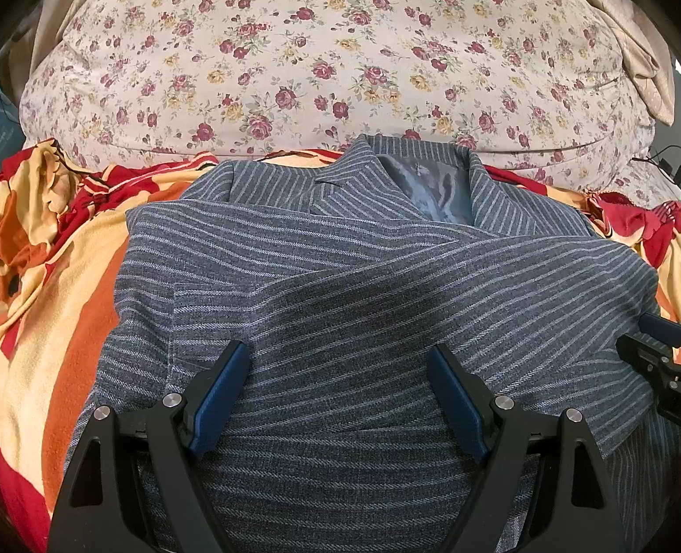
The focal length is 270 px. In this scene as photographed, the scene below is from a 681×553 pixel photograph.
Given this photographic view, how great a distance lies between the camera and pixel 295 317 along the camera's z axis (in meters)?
0.12

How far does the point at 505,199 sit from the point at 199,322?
26.5 centimetres

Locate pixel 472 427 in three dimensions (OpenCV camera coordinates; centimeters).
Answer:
(4.0, 4.6, 6.6)

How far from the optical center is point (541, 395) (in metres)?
0.09

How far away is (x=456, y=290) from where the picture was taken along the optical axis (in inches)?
5.09

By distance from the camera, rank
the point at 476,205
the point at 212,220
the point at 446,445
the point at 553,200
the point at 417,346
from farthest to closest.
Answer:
1. the point at 553,200
2. the point at 476,205
3. the point at 212,220
4. the point at 417,346
5. the point at 446,445

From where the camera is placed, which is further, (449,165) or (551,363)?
(449,165)

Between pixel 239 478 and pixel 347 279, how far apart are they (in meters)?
0.10

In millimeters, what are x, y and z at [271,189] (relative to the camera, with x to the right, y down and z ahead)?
(-57, -72, 211)

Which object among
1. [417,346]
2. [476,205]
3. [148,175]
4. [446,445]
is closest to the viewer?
[446,445]

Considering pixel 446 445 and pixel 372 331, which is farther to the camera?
pixel 372 331

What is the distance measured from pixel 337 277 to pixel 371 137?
209 mm

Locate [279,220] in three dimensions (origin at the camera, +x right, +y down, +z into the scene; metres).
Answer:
(-0.037, -0.034, 0.160)

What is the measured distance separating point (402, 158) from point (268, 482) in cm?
28.3

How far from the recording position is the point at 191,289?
0.12 meters

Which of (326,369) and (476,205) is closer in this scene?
(326,369)

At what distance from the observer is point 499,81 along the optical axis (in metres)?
0.27

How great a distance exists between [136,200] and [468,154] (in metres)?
0.37

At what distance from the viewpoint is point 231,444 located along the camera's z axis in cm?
8.1

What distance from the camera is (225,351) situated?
0.318ft

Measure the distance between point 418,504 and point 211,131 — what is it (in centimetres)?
38.9

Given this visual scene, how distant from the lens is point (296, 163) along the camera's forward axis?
0.28 metres

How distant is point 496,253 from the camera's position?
140 millimetres
